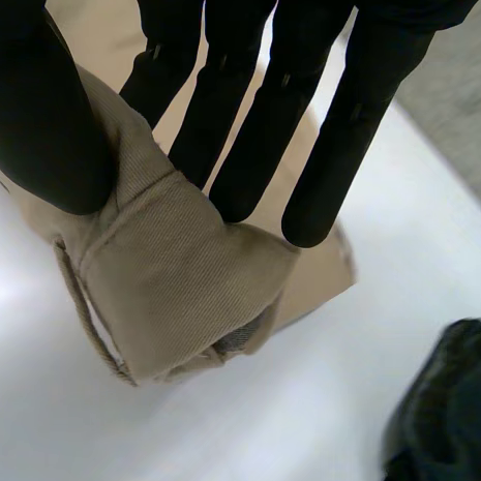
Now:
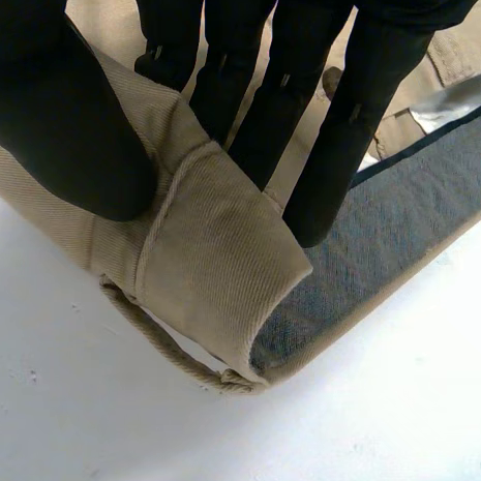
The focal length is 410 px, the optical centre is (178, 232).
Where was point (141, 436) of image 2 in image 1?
out of view
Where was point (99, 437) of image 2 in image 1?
out of view
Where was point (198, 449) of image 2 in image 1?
out of view
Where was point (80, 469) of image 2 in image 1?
out of view
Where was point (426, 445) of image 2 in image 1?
out of view
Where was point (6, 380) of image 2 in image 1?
out of view
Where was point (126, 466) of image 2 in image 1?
out of view
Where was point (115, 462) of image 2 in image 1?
out of view
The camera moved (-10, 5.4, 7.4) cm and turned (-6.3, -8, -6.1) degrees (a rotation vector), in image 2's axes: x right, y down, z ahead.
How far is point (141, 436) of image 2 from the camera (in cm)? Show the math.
Same point in image 1: out of view, so can't triangulate
Estimated depth: about 12.2 cm
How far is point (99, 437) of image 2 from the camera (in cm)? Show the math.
Same point in image 1: out of view, so can't triangulate
Estimated depth: about 11.8 cm
